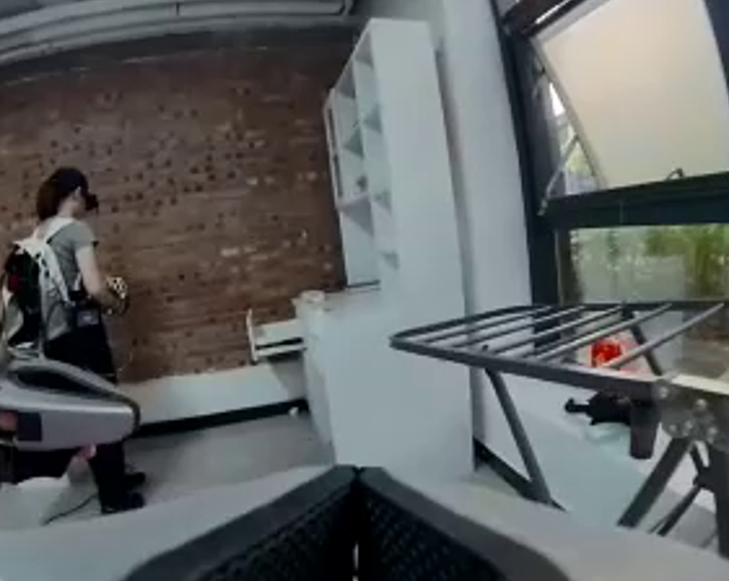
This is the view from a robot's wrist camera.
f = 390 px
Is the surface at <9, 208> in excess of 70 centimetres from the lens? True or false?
true

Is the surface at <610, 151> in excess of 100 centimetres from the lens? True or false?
true

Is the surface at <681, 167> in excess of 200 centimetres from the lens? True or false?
false

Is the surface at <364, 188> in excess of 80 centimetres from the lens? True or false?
true

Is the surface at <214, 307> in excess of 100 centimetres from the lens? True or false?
true

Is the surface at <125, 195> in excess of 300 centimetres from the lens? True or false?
false

